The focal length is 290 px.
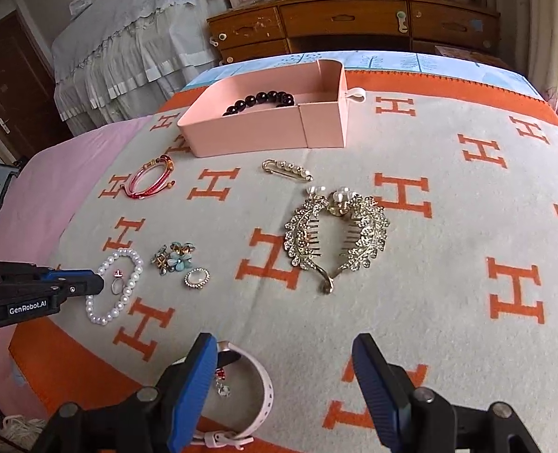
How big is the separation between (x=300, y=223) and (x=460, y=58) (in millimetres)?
825

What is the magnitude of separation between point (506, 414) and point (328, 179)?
21.0cm

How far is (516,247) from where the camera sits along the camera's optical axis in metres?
0.15

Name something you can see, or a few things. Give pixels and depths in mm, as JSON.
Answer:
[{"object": "rhinestone hair comb", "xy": [337, 235], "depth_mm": 197}, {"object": "wooden dresser", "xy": [349, 25], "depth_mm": 871}, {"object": "white watch", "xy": [253, 405], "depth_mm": 138}]

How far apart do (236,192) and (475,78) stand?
403mm

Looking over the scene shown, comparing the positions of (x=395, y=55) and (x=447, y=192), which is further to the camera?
(x=395, y=55)

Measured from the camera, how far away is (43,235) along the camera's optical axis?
1.983 ft

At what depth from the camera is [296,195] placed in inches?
9.18

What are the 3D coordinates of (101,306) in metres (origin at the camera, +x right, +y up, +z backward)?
(-0.162, -0.067, -0.215)

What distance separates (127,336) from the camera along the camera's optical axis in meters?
0.19

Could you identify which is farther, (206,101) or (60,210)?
(60,210)

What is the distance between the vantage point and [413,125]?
0.861ft

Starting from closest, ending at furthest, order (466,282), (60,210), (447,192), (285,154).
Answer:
1. (466,282)
2. (447,192)
3. (285,154)
4. (60,210)

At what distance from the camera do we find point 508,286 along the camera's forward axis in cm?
13.9

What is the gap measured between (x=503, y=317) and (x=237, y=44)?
1.34 m

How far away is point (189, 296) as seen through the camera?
19.8 centimetres

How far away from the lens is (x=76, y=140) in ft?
3.30

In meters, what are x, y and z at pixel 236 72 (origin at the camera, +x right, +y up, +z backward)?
(-0.082, 0.300, -0.493)
